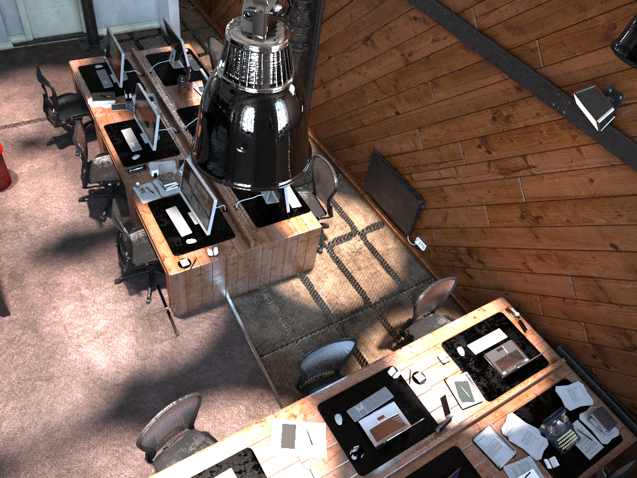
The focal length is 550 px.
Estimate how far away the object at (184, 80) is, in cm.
743.9
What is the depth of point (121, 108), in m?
7.008
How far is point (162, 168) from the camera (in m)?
6.447
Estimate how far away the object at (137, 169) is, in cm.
636.1
